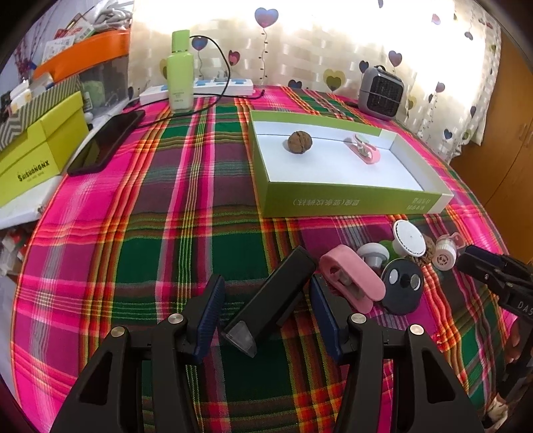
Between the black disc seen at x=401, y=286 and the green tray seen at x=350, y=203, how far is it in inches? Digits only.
3.1
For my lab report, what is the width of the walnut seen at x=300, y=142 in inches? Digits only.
1.2
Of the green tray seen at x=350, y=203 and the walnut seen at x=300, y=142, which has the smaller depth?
green tray
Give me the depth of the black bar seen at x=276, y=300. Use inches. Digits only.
3.9
